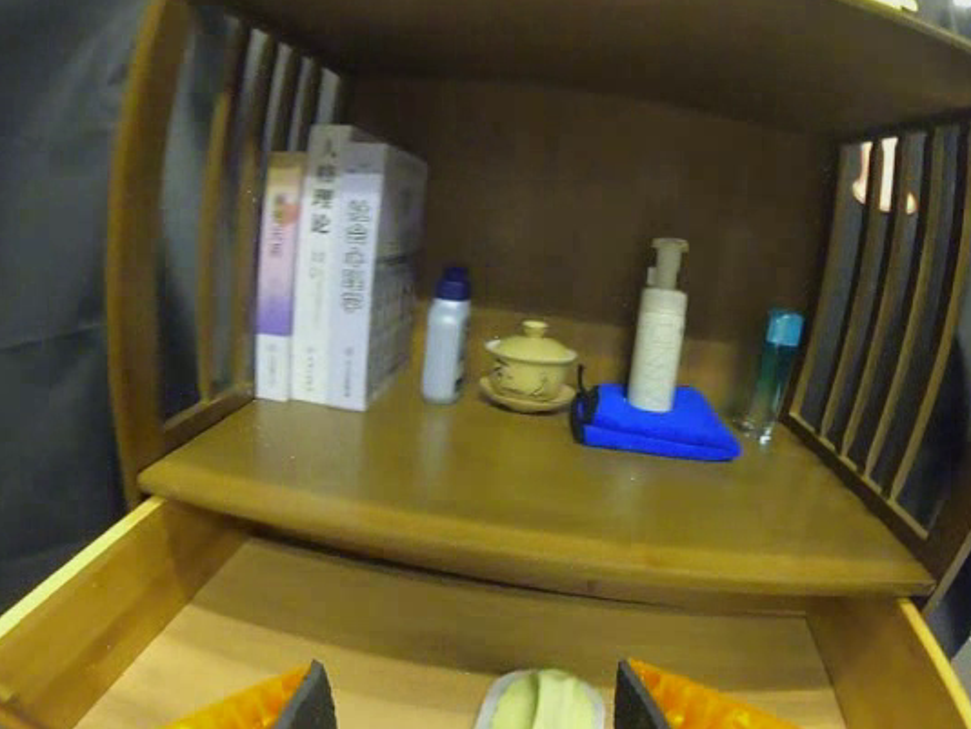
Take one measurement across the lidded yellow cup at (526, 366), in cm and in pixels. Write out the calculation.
Real size ≈ 8.0 cm
Edge pixels: (485, 360), (575, 373)
Size in the image = √((575 − 485)² + (373 − 360)²) = 91 px
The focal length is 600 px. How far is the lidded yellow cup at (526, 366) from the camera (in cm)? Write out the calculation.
Depth = focal length × real size ÷ size in the image = 600 × 8.0 ÷ 91 = 52.7 cm
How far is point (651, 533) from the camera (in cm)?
34.4
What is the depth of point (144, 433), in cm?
33.7
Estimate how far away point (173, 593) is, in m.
0.355
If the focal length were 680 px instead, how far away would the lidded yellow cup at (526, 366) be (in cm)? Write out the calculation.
Depth = focal length × real size ÷ size in the image = 680 × 8.0 ÷ 91 = 59.8 cm
